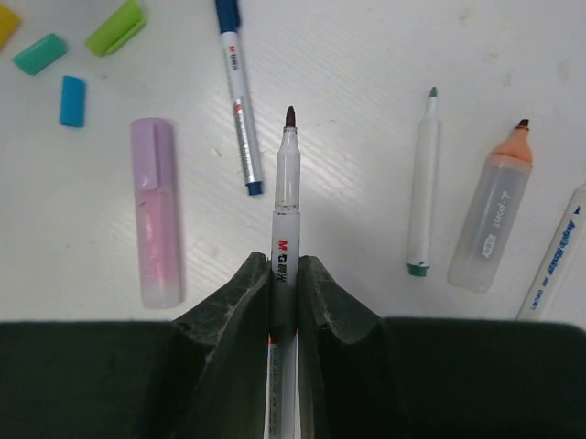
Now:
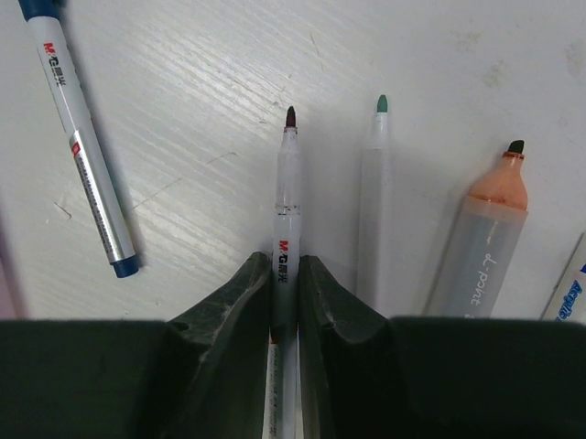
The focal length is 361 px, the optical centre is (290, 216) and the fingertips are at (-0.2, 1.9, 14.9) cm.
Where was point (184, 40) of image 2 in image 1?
[308, 52]
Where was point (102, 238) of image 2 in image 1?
[243, 166]
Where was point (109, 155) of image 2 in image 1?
[254, 117]
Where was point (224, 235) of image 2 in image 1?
[322, 175]
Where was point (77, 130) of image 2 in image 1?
[239, 98]
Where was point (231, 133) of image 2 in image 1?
[332, 108]
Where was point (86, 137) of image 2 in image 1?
[244, 102]
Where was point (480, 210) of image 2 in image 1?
[498, 162]
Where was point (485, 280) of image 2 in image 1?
[503, 210]
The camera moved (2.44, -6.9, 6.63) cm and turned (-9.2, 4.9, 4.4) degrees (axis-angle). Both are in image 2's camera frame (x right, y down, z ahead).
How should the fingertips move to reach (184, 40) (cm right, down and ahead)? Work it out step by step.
Match in image 1: (308, 52)
Lens distortion: small
Without the rotation = (308, 52) rotated by (9.2, -4.9, -4.4) degrees = (261, -24)
Shift in x = 261 - 184 = 77 px
Pixels from centre = 261 - 290 = -29 px
Depth = (focal length * move right - pixels from centre * move ahead) / shift = (361 * 2.44 - (-29) * 6.63) / 77 = (880.84 - (-192.27)) / 77 = 1073.11 / 77 = 13.9 cm
Right of the camera = (x - centre x) * depth / focal length = (184 - 290) * 13.9 / 361 = -4.1 cm
Down from the camera = (y - centre y) * depth / focal length = (40 - 216) * 13.9 / 361 = -6.8 cm
Offset = (right, down, depth) - fingertips = (-4.1, -6.8, 13.9) - (-0.2, 1.9, 14.9) = (-3.9, -8.7, -1.0) cm
Between the fingers? no
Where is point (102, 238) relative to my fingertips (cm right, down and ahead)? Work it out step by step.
Match in image 1: (243, 166)
Lens distortion: small
Without the rotation = (243, 166) rotated by (9.2, -4.9, -4.4) degrees = (203, 109)
Shift in y = 109 - 238 = -129 px
Pixels from centre = 109 - 216 = -107 px
Depth = (focal length * move down - pixels from centre * move ahead) / shift = (361 * (-6.9) - (-107) * 6.63) / (-129) = (-2490.9 - (-709.41)) / (-129) = -1781.49 / (-129) = 13.8 cm
Right of the camera = (x - centre x) * depth / focal length = (102 - 290) * 13.8 / 361 = -7.2 cm
Down from the camera = (y - centre y) * depth / focal length = (238 - 216) * 13.8 / 361 = 0.8 cm
Offset = (right, down, depth) - fingertips = (-7.2, 0.8, 13.8) - (-0.2, 1.9, 14.9) = (-7.0, -1.1, -1.1) cm
Between the fingers? no
